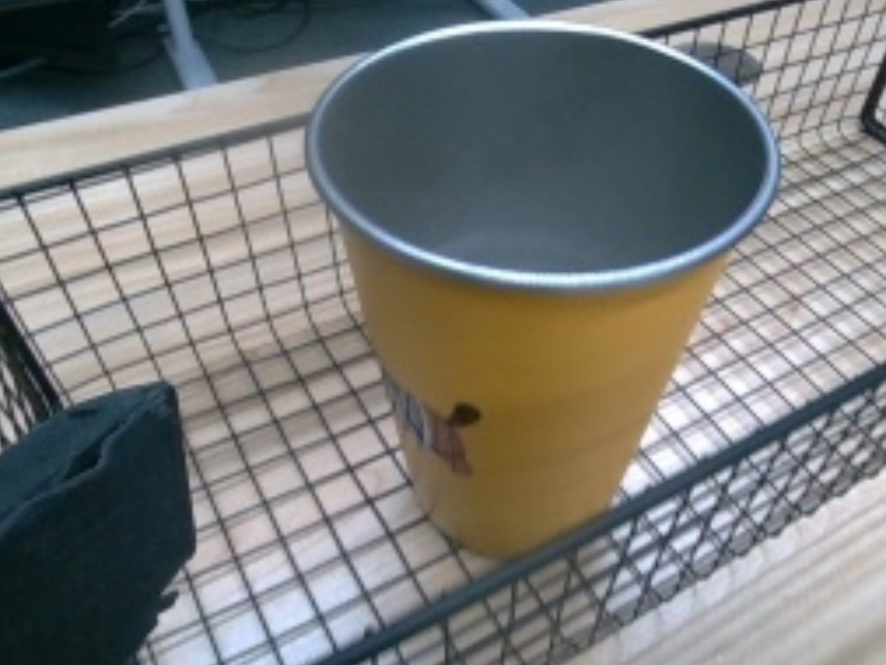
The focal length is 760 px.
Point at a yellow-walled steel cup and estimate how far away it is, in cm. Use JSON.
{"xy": [541, 162], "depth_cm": 18.4}
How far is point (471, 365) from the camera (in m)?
0.13
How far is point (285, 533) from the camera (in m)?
0.21
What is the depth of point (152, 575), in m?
0.08
